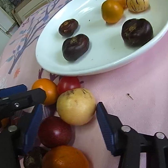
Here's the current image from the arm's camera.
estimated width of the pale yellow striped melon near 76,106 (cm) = 4.0
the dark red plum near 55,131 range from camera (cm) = 11.2
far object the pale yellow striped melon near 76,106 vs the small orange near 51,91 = small orange
